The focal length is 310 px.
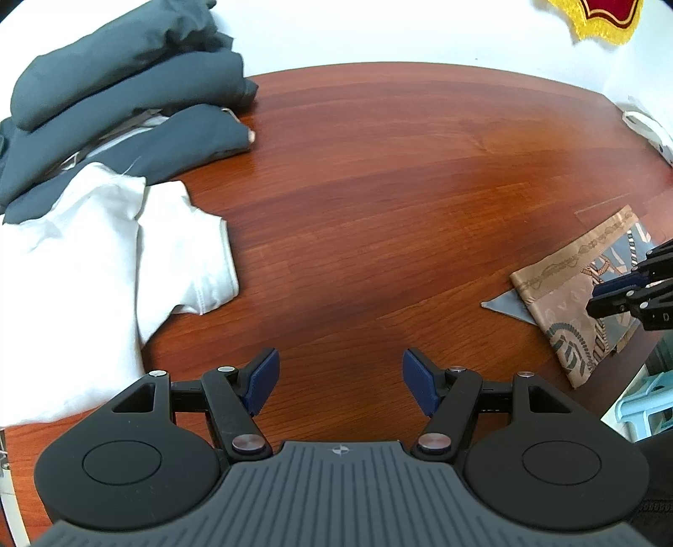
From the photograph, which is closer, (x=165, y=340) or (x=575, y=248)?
(x=165, y=340)

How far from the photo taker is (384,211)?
322 millimetres

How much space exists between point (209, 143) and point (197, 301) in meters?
0.20

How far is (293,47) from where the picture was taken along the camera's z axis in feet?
1.56

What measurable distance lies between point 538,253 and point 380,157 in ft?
0.73

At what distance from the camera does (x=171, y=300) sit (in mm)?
214

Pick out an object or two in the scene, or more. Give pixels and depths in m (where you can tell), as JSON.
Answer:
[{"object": "pale green stool", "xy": [644, 400]}, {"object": "white garment", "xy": [84, 274], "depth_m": 0.186}, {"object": "scarf", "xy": [564, 303], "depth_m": 0.274}, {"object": "brown wooden table", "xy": [379, 189], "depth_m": 0.339}]

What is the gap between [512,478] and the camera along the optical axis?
47 millimetres

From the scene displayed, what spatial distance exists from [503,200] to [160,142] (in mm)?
420

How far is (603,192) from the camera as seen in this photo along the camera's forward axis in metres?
0.41

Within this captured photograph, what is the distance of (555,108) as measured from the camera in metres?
0.57

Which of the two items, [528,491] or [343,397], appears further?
[343,397]

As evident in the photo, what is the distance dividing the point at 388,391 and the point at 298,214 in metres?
0.19

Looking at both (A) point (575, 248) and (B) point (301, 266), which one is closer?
(B) point (301, 266)

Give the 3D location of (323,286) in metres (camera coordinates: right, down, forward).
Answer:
(-0.018, 0.006, 0.271)

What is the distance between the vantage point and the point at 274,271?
276mm

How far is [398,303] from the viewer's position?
267 millimetres

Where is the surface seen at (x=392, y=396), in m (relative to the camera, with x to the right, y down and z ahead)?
(0.037, 0.089, 0.226)
